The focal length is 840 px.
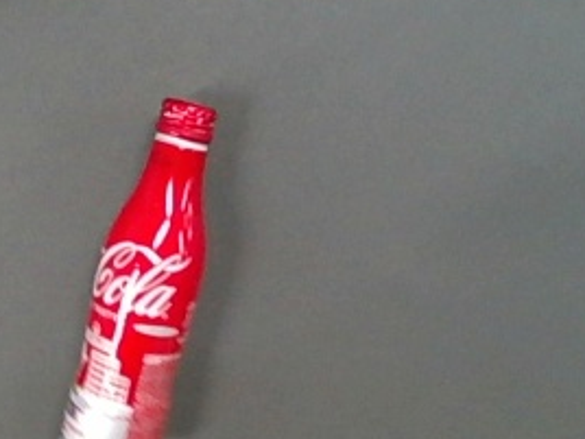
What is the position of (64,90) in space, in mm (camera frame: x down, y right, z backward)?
(-67, -119, -431)

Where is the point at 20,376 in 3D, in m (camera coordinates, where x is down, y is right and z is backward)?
(0.086, -0.149, -0.443)

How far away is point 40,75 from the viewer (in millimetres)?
428

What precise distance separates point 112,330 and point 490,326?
8.22 inches

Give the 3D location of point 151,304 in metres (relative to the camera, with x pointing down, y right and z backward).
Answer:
(0.040, -0.067, -0.391)

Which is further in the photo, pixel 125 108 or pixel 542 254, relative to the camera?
pixel 542 254

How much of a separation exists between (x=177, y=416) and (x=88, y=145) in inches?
6.15

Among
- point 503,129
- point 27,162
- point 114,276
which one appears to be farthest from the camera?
point 503,129

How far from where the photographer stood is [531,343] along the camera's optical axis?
478 mm

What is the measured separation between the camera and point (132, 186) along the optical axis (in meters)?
0.441

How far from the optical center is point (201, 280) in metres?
0.410

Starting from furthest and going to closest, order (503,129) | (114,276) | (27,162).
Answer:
(503,129) → (27,162) → (114,276)

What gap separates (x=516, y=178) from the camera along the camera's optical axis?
1.535 ft

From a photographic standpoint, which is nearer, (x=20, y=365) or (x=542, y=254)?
(x=20, y=365)

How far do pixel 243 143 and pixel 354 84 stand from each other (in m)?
0.065

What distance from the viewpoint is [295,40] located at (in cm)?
44.5

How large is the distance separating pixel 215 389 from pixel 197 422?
0.070ft

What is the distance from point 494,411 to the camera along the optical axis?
0.480 metres

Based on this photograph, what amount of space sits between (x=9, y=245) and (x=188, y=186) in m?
0.112

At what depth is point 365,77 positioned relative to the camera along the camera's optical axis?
0.452 m

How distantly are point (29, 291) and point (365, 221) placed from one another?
0.605 ft

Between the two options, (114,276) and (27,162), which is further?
(27,162)

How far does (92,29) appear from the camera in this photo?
16.92 inches
